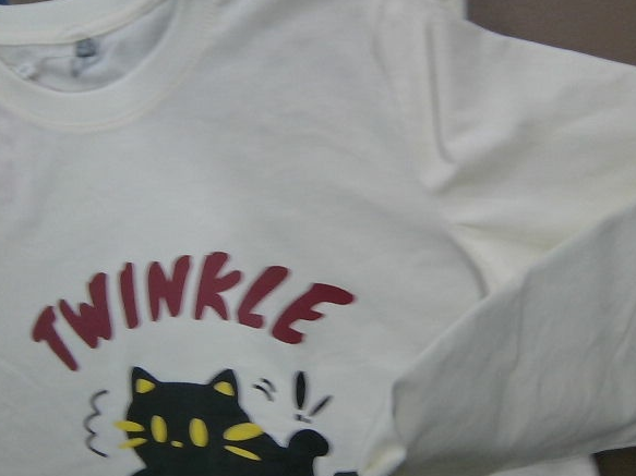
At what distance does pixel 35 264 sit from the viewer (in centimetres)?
36.2

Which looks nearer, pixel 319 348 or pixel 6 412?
pixel 319 348

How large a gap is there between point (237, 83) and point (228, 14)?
0.04 metres

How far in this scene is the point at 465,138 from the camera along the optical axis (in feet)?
0.93

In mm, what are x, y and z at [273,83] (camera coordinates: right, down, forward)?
(-27, -94, 304)

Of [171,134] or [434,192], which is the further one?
[171,134]

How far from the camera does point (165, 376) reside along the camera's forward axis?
0.35m

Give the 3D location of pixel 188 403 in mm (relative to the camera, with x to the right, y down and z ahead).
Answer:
(-89, 114, 348)

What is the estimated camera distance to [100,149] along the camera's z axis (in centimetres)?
33.7

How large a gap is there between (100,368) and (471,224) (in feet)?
0.89

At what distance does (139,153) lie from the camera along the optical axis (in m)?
0.33

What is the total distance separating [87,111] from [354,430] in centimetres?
27.2

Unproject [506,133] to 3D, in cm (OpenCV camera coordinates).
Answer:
(10.4, -5.8, 27.8)

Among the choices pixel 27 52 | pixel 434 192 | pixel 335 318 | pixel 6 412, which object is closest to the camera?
pixel 434 192

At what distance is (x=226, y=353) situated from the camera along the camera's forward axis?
1.097ft

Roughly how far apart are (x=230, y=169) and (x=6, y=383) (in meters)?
0.24

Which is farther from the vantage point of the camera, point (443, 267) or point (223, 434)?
point (223, 434)

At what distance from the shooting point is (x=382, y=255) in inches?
11.96

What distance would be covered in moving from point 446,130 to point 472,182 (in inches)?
1.31

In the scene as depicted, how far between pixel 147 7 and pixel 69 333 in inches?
9.11

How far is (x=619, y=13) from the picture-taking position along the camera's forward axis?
25.6 centimetres

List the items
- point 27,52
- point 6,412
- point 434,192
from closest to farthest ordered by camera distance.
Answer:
point 434,192 < point 27,52 < point 6,412

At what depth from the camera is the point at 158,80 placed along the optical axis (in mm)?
320
